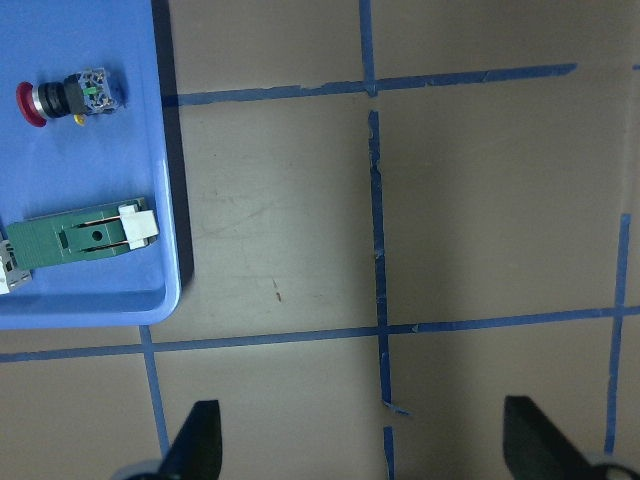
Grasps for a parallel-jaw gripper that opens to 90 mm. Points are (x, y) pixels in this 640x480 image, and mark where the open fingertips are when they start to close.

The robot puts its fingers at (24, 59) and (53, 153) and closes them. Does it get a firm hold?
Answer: Yes

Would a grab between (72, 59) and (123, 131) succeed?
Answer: Yes

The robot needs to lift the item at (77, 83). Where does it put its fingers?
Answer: [[42, 65], [121, 135]]

